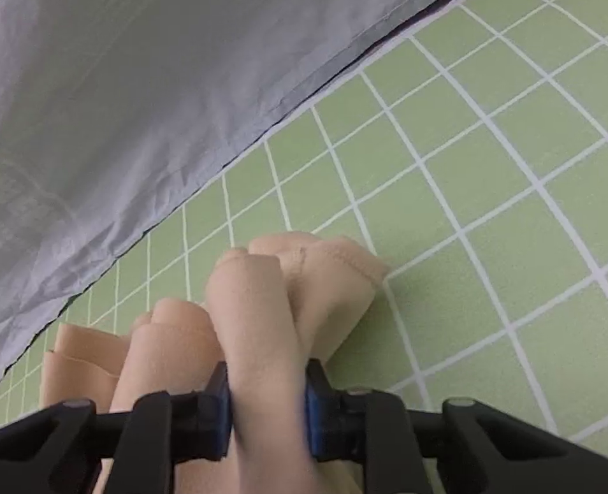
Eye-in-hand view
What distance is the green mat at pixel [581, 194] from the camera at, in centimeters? 15.7 cm.
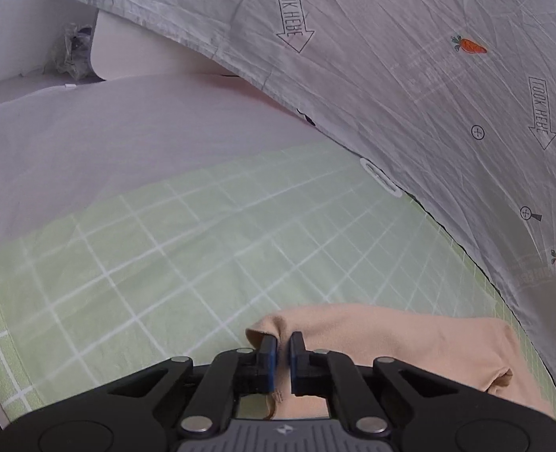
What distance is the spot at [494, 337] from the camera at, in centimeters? 34.1 cm.
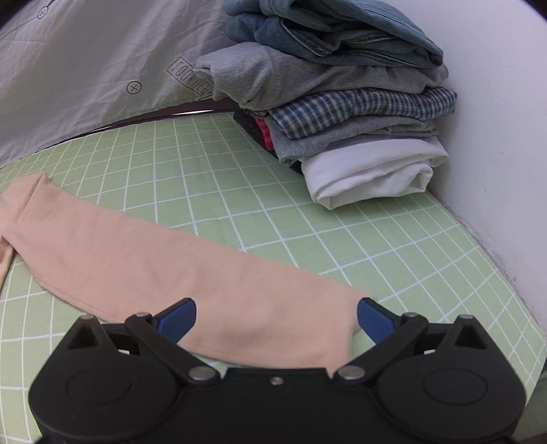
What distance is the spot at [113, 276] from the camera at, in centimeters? 18.6 cm.
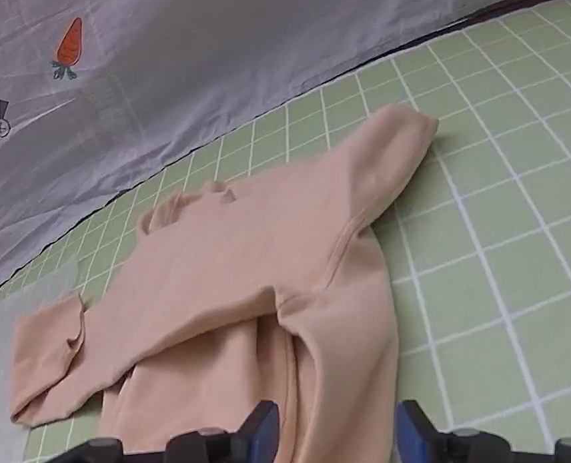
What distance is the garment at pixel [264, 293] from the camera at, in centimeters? 24.3 cm.
